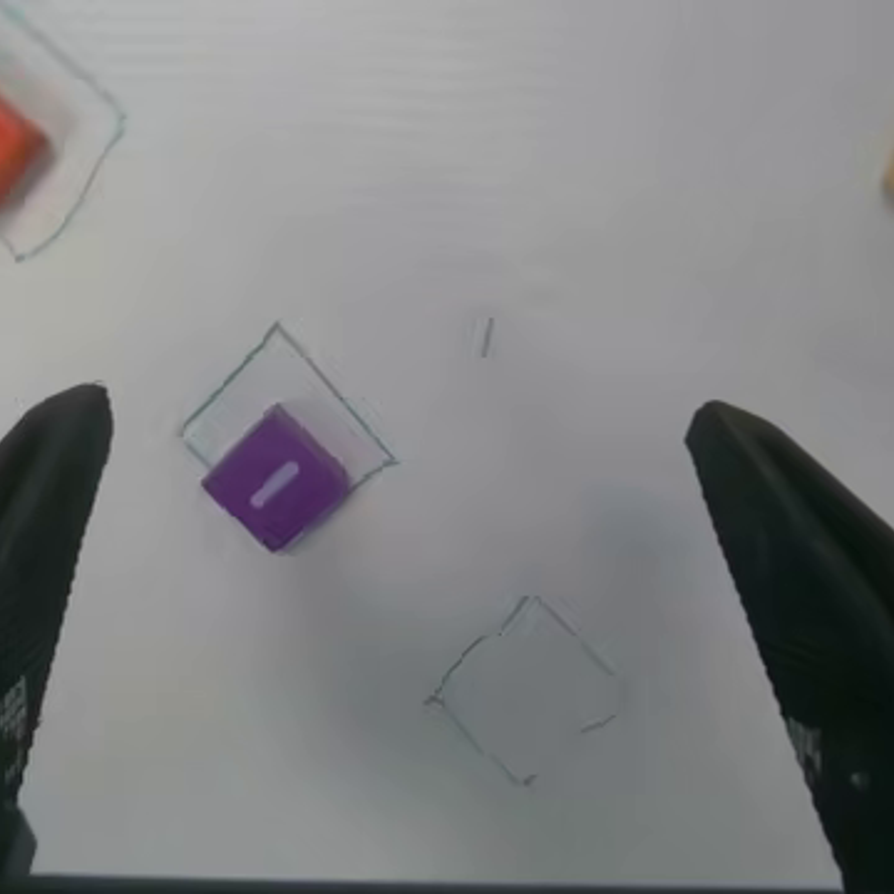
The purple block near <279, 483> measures 3.1 cm across.
